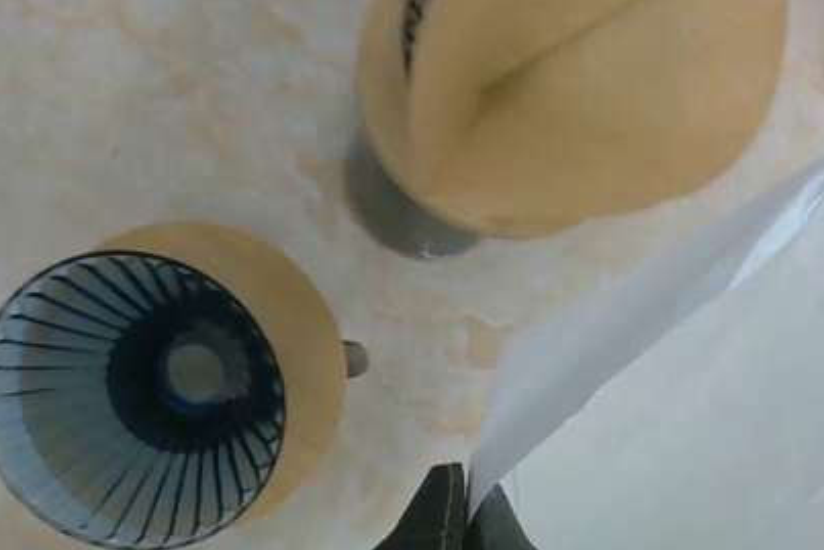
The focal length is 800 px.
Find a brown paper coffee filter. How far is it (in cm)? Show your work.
Pixel: (600, 39)
Edges: (358, 67), (777, 67)
Apparent size = 777 - 358 = 419 px
True size ≈ 14.6 cm
Distance from the camera = focal length * true size / apparent size = 800 * 14.6 / 419 = 27.9 cm
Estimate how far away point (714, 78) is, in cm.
24.0
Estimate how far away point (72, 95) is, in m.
0.40
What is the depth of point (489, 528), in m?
0.11
